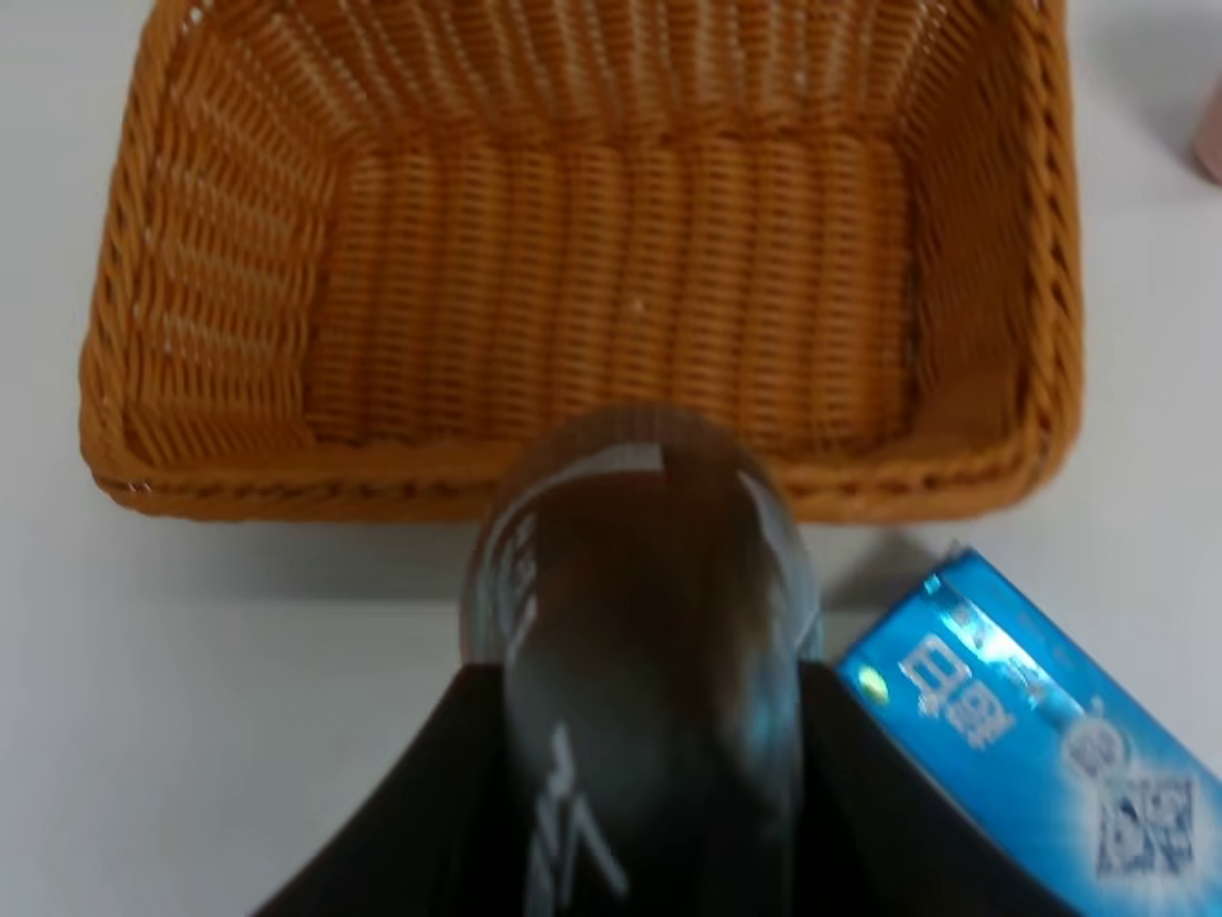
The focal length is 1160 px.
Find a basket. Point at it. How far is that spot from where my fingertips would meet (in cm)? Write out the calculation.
Where the fingertips would meet: at (640, 748), depth ≈ 12.0 cm
Basket: at (287, 488), depth ≈ 33.4 cm
Forward = object depth - fingertip depth = 33.4 - 12.0 = 21.4 cm
Right of the fingertips ≈ -9.7 cm
Down from the fingertips ≈ -2.2 cm
Total distance = √(forward² + right² + down²) = √(21.4² + (-9.7)² + (-2.2)²) = 23.6 cm
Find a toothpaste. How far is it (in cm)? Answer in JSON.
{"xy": [1012, 746], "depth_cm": 32.0}
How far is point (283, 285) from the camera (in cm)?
42.8
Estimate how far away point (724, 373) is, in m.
0.396
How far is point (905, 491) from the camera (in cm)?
29.8
